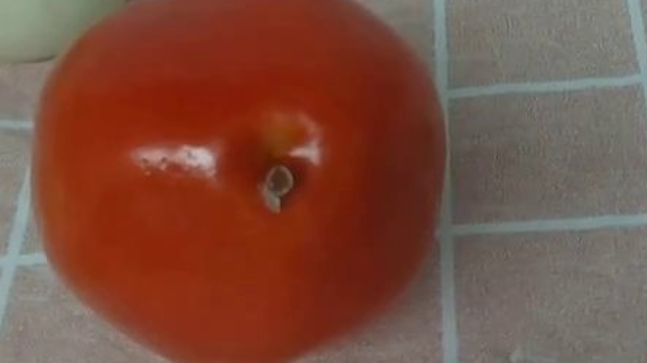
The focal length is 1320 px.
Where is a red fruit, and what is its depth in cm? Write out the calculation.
Pixel: (243, 164)
Edges: (47, 250), (434, 91)
Size in pixels = sqrt((434 - 47)**2 + (250 - 91)**2) = 418 px
Physical size ~ 7.8 cm
Distance from the camera = focal length * physical size / size in pixels = 1320 * 7.8 / 418 = 24.6 cm
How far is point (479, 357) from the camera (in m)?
0.268
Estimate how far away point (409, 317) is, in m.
0.276
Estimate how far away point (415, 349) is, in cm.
27.1
